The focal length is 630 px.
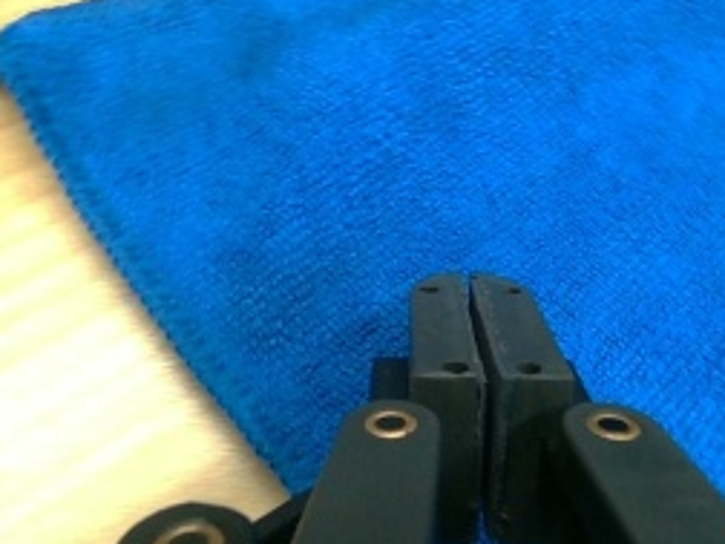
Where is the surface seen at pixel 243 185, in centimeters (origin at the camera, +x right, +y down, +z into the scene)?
(-1.9, -1.4, 10.5)

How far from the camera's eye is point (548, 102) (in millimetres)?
142

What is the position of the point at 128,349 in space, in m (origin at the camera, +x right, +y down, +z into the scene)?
(-0.039, 0.013, 0.108)

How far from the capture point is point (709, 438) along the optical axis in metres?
0.10

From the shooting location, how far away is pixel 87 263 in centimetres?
11.1

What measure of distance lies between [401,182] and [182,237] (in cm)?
4.0

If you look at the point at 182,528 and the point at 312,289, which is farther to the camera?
the point at 312,289

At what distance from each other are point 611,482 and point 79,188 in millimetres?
90

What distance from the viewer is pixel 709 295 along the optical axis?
118 mm

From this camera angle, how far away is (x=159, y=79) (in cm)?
11.7

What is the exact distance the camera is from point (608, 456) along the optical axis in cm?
6.3

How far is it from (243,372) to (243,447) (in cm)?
1.1

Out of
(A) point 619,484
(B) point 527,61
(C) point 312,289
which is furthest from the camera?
(B) point 527,61

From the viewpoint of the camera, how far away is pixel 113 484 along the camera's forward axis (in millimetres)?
97

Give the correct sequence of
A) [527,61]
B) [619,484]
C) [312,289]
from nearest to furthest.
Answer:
[619,484], [312,289], [527,61]

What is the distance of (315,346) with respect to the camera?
0.09 meters

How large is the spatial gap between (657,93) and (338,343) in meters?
0.12

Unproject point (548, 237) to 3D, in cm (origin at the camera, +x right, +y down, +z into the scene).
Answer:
(3.6, -0.7, 11.7)

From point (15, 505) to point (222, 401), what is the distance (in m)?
0.04

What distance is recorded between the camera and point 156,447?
0.10 metres

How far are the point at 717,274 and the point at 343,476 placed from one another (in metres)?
0.10

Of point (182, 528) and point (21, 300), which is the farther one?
point (21, 300)
